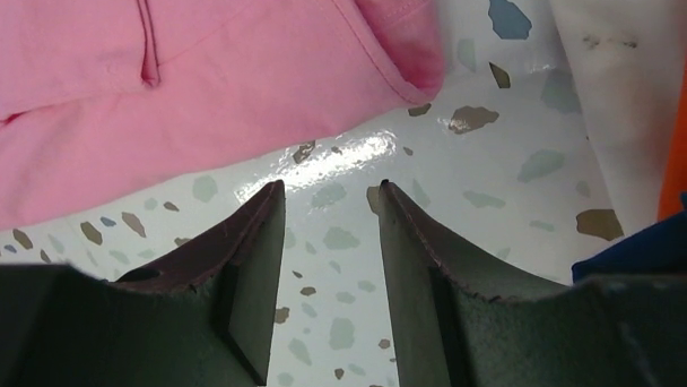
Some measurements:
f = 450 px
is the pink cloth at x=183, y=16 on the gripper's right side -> Nope
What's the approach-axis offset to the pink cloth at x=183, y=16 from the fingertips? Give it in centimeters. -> 10.0 cm
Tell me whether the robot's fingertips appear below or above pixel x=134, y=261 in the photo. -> Above
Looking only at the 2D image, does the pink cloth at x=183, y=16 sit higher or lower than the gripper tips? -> Higher
